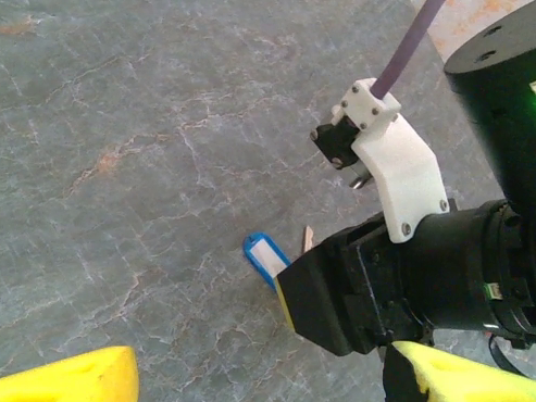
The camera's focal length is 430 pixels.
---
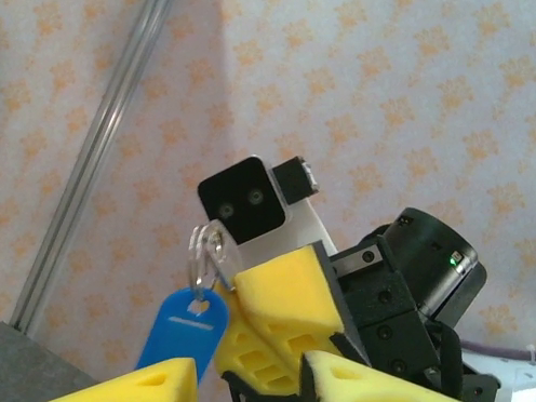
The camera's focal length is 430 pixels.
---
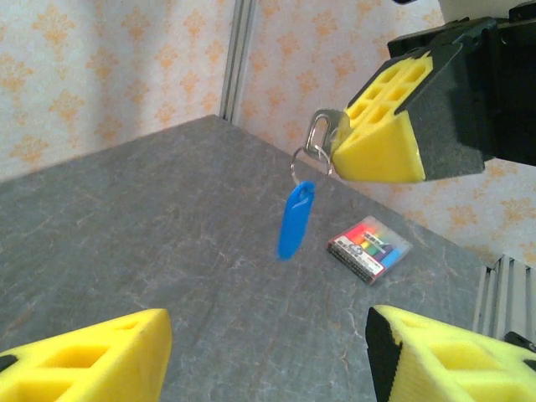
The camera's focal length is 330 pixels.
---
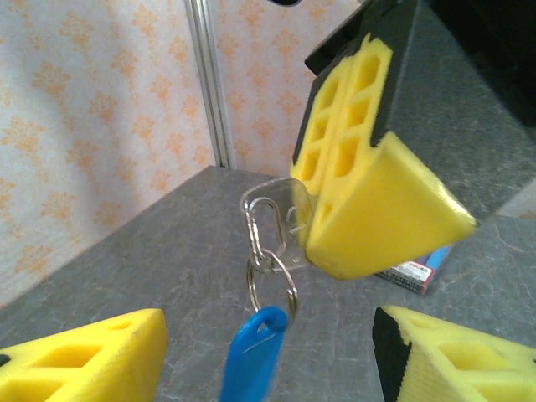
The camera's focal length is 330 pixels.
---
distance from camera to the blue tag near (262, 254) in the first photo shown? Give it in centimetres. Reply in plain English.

It's roughly 29.3 centimeters from the lens.

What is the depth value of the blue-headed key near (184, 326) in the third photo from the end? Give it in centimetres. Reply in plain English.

Estimated at 11.6 centimeters.

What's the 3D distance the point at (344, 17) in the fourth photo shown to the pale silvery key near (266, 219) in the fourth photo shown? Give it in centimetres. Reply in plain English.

I get 62.6 centimeters.

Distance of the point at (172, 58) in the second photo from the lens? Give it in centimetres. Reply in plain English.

Estimated at 80.7 centimeters.

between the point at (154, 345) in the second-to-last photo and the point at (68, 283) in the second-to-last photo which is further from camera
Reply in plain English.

The point at (68, 283) in the second-to-last photo is farther.

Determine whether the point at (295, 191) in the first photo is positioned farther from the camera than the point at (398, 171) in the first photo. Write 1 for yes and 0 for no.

1

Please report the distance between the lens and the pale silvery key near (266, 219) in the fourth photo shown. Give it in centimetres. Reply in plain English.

It's 8.8 centimeters away.

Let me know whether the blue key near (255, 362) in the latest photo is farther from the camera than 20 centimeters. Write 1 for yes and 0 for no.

0

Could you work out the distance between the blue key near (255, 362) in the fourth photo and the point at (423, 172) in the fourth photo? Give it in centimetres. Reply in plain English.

Looks like 7.3 centimeters.

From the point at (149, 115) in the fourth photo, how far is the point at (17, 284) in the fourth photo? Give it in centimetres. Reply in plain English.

I'd say 38.2 centimeters.

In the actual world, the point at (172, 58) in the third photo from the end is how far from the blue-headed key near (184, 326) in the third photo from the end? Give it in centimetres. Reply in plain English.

Just about 77.2 centimeters.

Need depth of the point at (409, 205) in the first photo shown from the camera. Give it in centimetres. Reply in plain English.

That's 19.8 centimeters.

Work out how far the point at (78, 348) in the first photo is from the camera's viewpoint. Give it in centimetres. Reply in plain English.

Roughly 20.4 centimeters.

